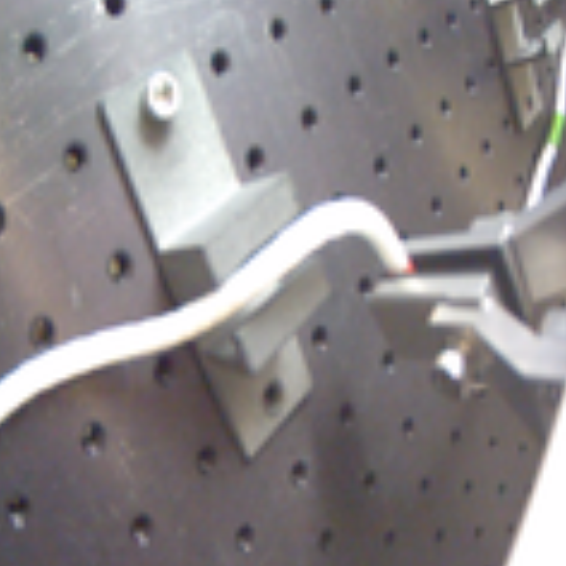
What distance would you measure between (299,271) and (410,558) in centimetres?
12.2

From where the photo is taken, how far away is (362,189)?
17.7cm

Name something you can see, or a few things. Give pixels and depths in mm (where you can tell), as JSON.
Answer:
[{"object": "board", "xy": [74, 539], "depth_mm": 118}, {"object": "cable", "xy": [266, 280]}]

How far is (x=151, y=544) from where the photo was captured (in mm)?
130

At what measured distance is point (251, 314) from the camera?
121mm

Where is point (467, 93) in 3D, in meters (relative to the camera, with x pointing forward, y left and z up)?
(0.218, -0.086, 0.066)

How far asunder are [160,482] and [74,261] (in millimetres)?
51

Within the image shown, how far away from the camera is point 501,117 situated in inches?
9.29

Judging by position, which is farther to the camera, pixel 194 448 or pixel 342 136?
pixel 342 136

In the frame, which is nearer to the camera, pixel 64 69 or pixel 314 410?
pixel 64 69

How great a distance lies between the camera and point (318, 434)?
16.5 centimetres

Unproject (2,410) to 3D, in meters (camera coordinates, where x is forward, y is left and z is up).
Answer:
(0.103, 0.065, -0.022)

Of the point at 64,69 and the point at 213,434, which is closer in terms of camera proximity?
the point at 64,69

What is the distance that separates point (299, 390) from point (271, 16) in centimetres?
9.0

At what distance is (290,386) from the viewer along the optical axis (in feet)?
0.506

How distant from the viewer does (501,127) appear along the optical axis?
0.236 metres

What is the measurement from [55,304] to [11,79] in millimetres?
44

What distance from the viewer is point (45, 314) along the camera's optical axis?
0.115 meters
